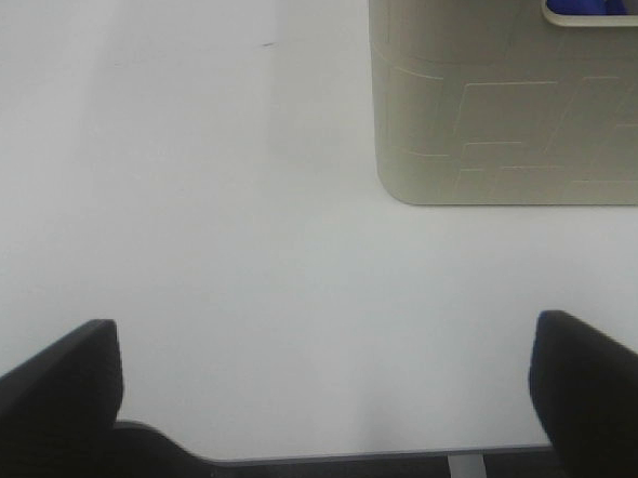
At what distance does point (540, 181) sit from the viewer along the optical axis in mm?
336

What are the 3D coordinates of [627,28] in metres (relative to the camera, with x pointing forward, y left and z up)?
(0.224, -0.129, 0.088)

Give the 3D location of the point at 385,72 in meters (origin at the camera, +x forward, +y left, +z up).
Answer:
(0.269, -0.033, 0.084)

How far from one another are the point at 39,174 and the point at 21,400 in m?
0.369

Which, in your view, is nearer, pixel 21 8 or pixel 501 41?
pixel 501 41

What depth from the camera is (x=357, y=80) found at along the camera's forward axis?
45.5 cm

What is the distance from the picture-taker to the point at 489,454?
29.7cm

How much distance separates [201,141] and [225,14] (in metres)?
0.162

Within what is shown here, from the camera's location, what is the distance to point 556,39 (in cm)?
23.4

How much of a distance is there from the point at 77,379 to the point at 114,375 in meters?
0.016

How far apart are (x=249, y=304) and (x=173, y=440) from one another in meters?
0.088

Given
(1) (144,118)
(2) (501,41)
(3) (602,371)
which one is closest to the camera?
(3) (602,371)

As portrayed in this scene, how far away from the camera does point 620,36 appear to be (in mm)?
229

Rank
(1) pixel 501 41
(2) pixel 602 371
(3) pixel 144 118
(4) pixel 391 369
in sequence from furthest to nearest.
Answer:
1. (3) pixel 144 118
2. (4) pixel 391 369
3. (1) pixel 501 41
4. (2) pixel 602 371

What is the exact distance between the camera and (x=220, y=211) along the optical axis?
0.386 meters

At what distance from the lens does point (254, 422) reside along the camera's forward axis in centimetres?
30.7

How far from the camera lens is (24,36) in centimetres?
49.8

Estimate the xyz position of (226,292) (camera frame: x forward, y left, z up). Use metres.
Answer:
(0.351, 0.059, -0.034)

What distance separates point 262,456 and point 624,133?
260mm

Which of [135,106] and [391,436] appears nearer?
[391,436]

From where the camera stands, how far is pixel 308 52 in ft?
1.562

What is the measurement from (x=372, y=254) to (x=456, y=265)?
0.055 m

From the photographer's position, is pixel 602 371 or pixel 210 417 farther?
pixel 210 417
